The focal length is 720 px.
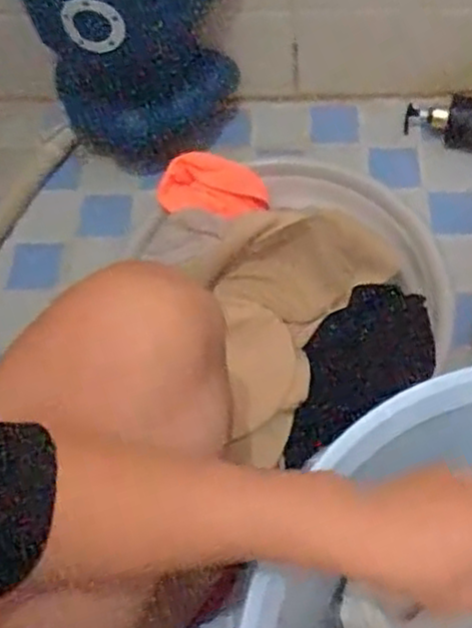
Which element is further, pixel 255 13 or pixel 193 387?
pixel 255 13

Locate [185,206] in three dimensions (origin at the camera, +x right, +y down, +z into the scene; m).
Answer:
(-0.055, -0.121, 0.808)

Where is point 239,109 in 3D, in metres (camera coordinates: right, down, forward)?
(0.005, -0.294, 1.018)

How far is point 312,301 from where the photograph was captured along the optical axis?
0.770 meters

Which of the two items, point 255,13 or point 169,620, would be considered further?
point 255,13

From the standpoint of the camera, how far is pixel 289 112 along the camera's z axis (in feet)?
3.323

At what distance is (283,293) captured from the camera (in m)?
0.751

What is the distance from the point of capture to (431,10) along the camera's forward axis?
36.33 inches

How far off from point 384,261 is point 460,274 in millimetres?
177

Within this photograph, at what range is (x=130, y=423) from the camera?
1.382 ft

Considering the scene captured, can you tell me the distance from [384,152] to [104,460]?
71.6 cm

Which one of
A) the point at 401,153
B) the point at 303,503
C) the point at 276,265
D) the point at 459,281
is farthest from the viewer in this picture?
the point at 401,153

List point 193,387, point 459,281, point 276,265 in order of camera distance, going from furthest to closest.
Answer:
point 459,281 > point 276,265 > point 193,387

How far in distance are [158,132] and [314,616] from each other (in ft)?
2.387

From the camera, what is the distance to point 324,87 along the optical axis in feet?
3.316

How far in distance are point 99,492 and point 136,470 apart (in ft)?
0.072

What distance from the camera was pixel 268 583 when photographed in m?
0.445

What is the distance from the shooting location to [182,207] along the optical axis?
2.647ft

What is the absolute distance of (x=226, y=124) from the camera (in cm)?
100.7

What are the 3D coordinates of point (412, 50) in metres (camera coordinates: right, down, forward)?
(0.246, -0.368, 0.965)

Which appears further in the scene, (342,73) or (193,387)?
(342,73)

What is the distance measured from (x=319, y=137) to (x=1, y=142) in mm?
428

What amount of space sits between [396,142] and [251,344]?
466mm
